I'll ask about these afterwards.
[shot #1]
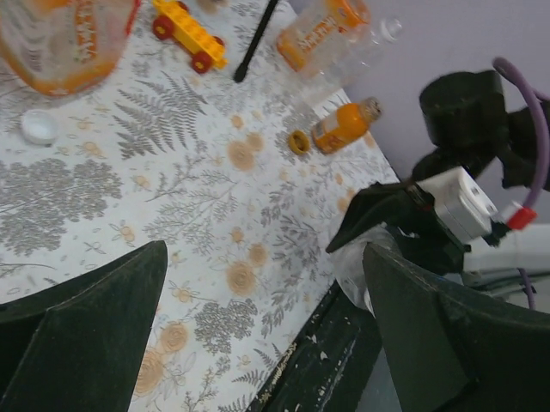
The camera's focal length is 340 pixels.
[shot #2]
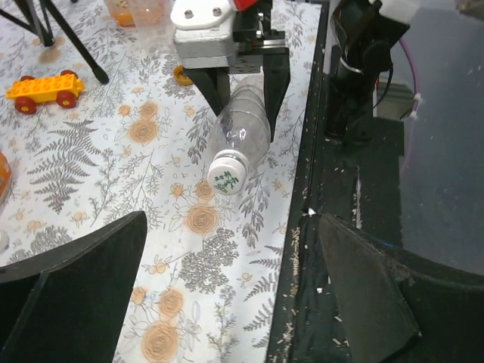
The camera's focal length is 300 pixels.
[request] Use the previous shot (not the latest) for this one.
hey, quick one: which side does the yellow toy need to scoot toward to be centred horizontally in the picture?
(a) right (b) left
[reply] (a)
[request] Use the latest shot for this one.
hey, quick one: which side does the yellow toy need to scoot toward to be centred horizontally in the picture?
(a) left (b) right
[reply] (b)
